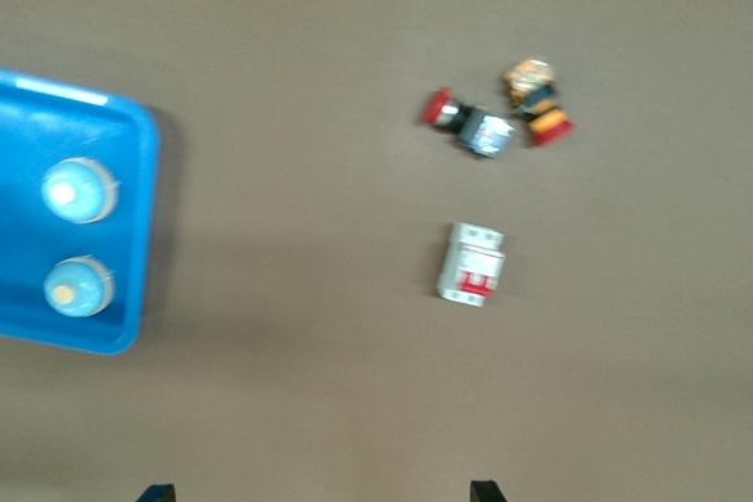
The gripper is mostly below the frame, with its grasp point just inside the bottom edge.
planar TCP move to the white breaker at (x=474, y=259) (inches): right: 5.0, up: 2.8
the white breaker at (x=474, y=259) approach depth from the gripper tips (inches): 12.5
